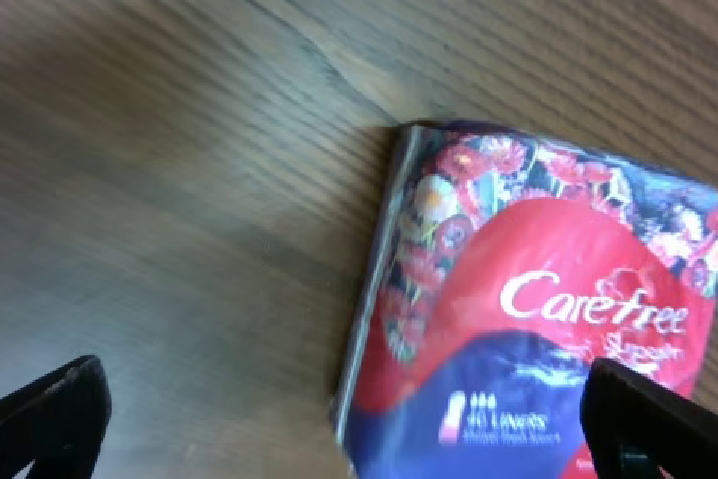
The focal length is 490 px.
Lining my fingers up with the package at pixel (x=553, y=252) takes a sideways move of 6cm to the right.
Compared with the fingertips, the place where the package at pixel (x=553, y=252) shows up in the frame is higher.
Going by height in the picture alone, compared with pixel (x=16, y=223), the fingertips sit lower.
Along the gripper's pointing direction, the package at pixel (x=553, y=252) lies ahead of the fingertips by 6cm.
